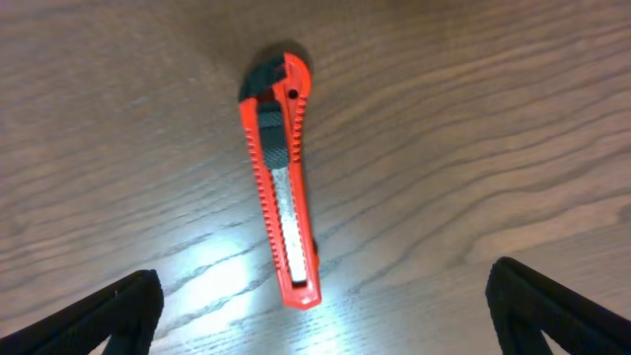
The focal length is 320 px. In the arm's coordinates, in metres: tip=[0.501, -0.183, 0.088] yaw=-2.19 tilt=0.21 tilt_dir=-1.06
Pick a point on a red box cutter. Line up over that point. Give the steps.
Red box cutter: pixel (277, 85)
Going straight down, the gripper lands at: (298, 203)
Error right in the picture ≈ -0.011 m
Error up in the picture ≈ 0.062 m
Picture right, in the arm's axes = (cos(yaw), sin(yaw)) = (cos(-2.19), sin(-2.19)) = (-0.580, -0.814)
Picture up, in the arm's axes = (-sin(yaw), cos(yaw)) = (0.814, -0.580)
Move = error right × picture right + error up × picture up = -0.011 × (-0.580, -0.814) + 0.062 × (0.814, -0.580) = (0.057, -0.027) m
Target = tip + move = (0.501, -0.183) + (0.057, -0.027) = (0.558, -0.210) m
Distance to move = √(0.057² + (-0.027)²) = 0.063 m
Lined up to begin with (within 0.02 m)? 0.063 ≥ 0.02, so no
